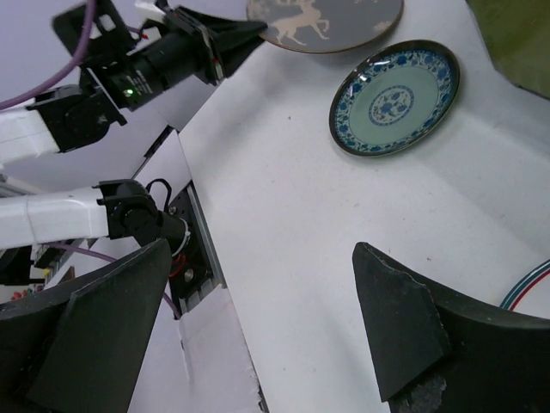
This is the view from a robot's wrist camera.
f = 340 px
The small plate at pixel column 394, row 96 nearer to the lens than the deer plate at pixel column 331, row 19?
yes
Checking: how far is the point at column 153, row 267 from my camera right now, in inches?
about 5.1 inches
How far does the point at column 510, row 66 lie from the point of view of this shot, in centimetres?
about 27.1 centimetres
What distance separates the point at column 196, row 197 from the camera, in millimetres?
about 601 millimetres
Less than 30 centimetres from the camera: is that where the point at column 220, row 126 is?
no
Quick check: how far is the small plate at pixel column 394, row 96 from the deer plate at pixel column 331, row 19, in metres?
about 0.161 metres
